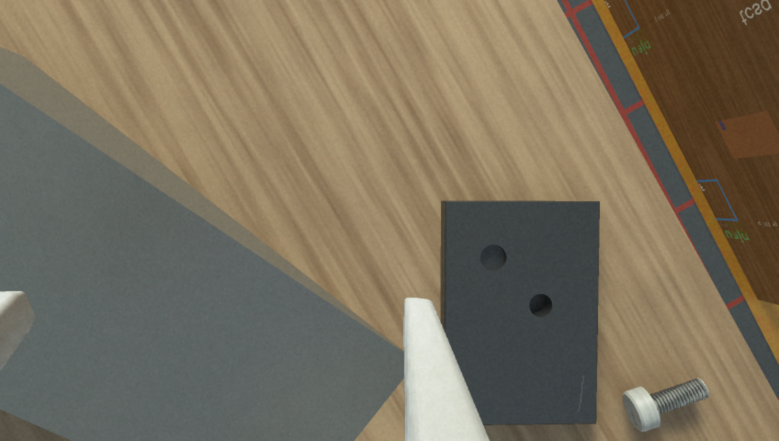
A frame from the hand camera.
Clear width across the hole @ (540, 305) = 0.3 inches
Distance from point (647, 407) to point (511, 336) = 2.2 inches
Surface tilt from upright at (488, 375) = 90°
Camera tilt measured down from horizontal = 87°
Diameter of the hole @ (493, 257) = 0.4 inches
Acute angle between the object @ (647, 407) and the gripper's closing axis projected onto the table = 19°
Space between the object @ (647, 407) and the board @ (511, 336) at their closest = 0.5 inches
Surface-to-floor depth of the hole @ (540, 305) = 0.3 inches
